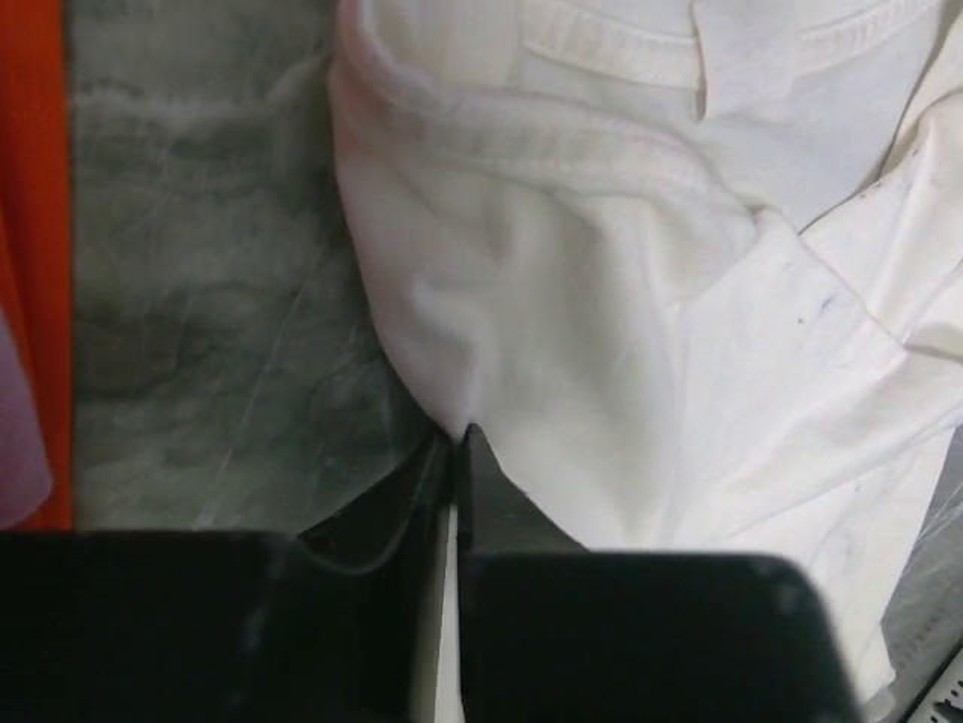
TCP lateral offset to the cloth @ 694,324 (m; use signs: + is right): +0.066
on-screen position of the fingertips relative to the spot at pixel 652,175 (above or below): below
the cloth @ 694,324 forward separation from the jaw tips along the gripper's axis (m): 0.034
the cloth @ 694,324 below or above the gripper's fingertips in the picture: above
